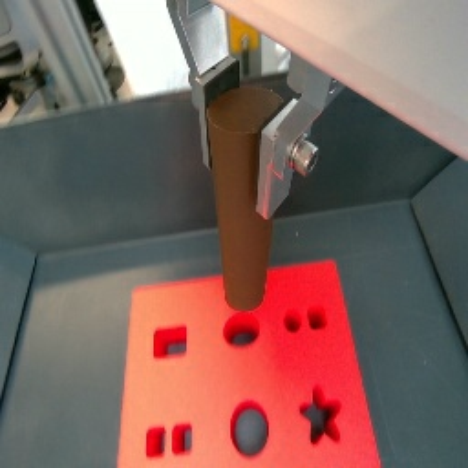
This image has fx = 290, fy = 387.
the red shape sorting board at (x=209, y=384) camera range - 273mm
